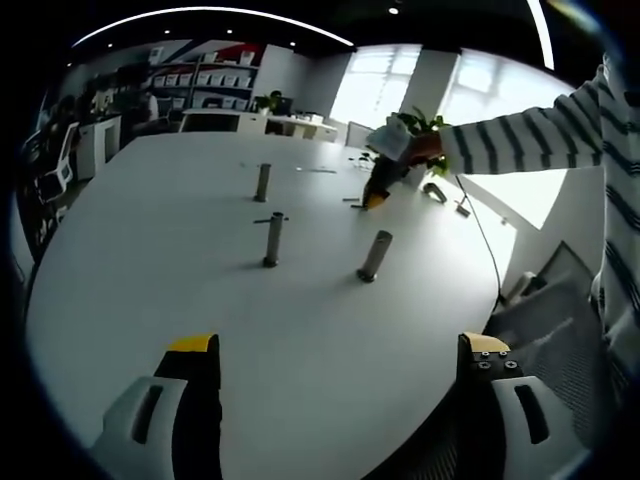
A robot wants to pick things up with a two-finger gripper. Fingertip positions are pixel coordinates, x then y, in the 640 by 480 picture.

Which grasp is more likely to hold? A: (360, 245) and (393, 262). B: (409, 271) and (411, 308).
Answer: A

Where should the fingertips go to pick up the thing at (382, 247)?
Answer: [[350, 251], [397, 257]]

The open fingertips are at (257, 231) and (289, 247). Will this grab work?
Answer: Yes

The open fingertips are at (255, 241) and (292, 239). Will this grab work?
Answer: Yes

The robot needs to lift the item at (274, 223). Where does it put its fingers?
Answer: [[256, 229], [292, 248]]

